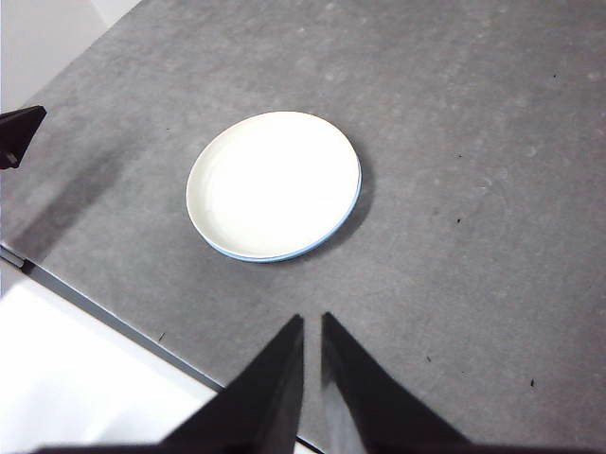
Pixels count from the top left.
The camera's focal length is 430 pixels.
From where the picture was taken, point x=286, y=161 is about 52.6 cm away.
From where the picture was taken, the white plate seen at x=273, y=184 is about 51.2 cm away.
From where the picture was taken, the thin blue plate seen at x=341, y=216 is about 44.8 cm away.
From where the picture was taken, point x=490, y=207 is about 44.1 cm away.
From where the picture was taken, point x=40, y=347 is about 46.9 cm away.
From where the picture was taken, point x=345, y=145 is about 49.2 cm away.
